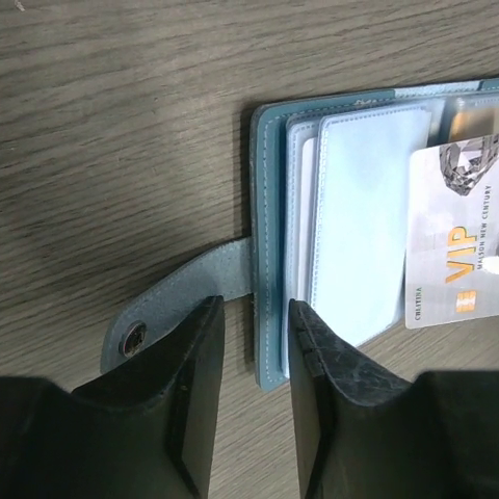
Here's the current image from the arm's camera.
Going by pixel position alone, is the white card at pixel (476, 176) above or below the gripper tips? above
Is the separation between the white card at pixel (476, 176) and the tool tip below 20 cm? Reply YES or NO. YES
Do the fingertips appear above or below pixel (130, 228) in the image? below
